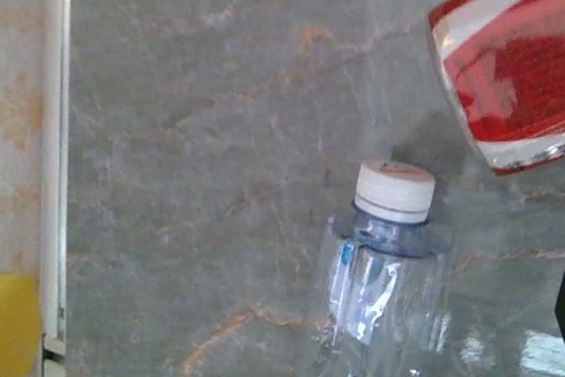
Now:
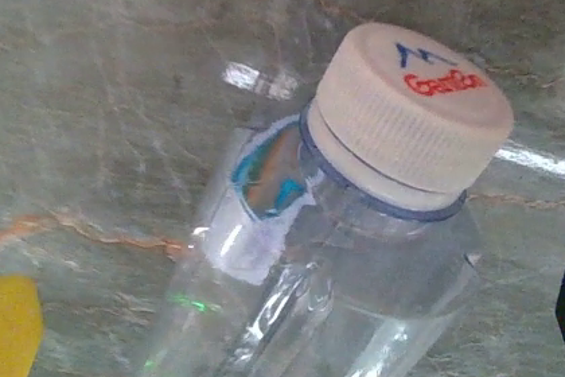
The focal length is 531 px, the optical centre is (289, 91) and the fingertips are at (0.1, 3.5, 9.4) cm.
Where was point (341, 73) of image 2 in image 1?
[361, 174]
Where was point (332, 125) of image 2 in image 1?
[361, 194]
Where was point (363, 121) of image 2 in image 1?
[369, 187]
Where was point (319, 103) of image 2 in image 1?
[356, 189]
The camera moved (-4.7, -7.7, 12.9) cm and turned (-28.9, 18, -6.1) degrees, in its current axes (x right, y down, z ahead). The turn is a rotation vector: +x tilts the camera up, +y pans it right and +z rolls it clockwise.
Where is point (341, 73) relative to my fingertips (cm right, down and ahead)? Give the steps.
Match in image 1: (361, 174)
Lens distortion: small
Without the rotation = (361, 174) rotated by (28.9, -18, 6.1) degrees = (194, -107)
Disparity in y = -107 - 73 = -180 px
Pixels from centre = -107 - 91 = -198 px
Depth = (focal length * move down - pixels from centre * move ahead) / disparity = (531 * (-7.7) - (-198) * 12.9) / (-180) = (-4088.7 - (-2554.2)) / (-180) = -1534.5 / (-180) = 8.5 cm
Right of the camera = (x - centre x) * depth / focal length = (341 - 289) * 8.5 / 531 = 0.8 cm
Down from the camera = (y - centre y) * depth / focal length = (73 - 91) * 8.5 / 531 = -0.3 cm
Offset = (right, down, depth) - fingertips = (0.8, -0.3, 8.5) - (0.1, 3.5, 9.4) = (0.7, -3.8, -0.9) cm
Would the fingertips close on that exact spot? no
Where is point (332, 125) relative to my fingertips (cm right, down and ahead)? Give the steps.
Match in image 1: (361, 194)
Lens distortion: small
Without the rotation = (361, 194) rotated by (28.9, -18, 6.1) degrees = (192, -85)
Disparity in y = -85 - 125 = -210 px
Pixels from centre = -85 - 91 = -176 px
Depth = (focal length * move down - pixels from centre * move ahead) / disparity = (531 * (-7.7) - (-176) * 12.9) / (-210) = (-4088.7 - (-2270.4)) / (-210) = -1818.3 / (-210) = 8.7 cm
Right of the camera = (x - centre x) * depth / focal length = (332 - 289) * 8.7 / 531 = 0.7 cm
Down from the camera = (y - centre y) * depth / focal length = (125 - 91) * 8.7 / 531 = 0.6 cm
Offset = (right, down, depth) - fingertips = (0.7, 0.6, 8.7) - (0.1, 3.5, 9.4) = (0.6, -2.9, -0.7) cm
Would the fingertips close on that exact spot? no
